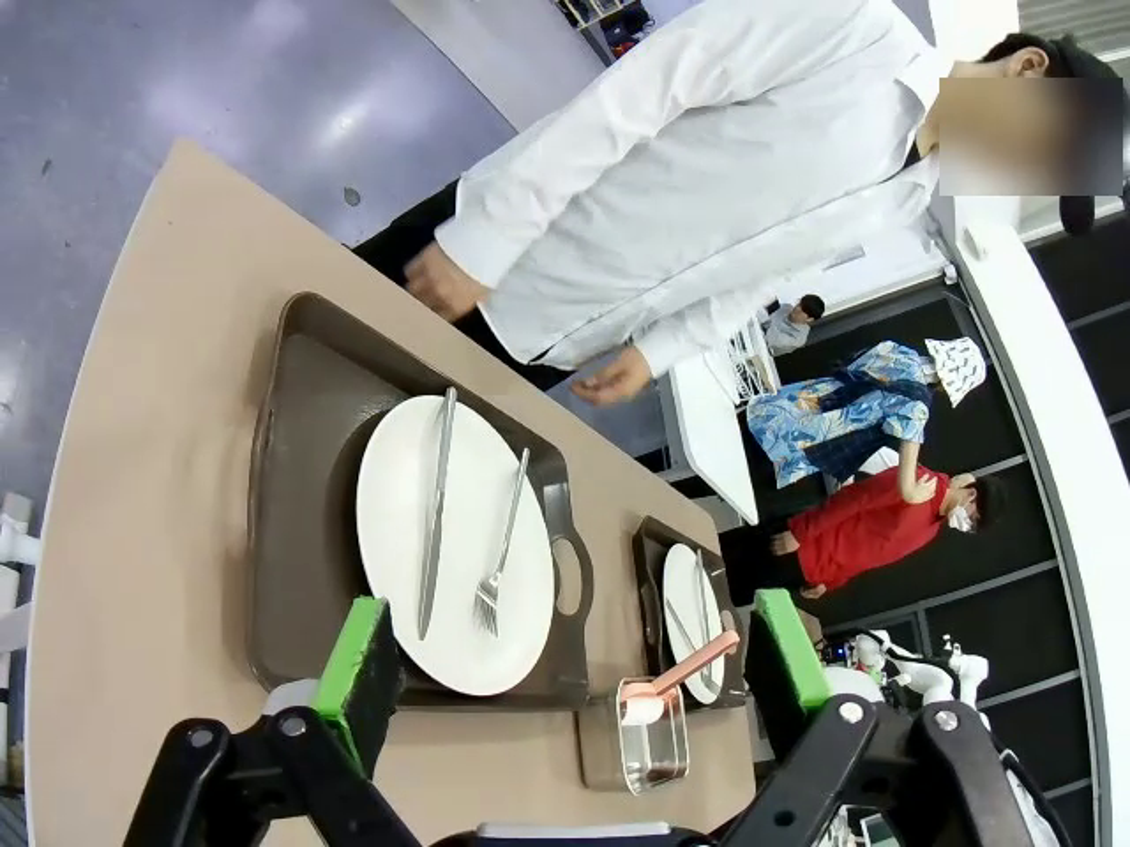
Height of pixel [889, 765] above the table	33.3 cm
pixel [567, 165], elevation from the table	17.3 cm
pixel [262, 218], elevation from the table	0.0 cm
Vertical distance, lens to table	33.9 cm
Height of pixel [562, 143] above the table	18.0 cm
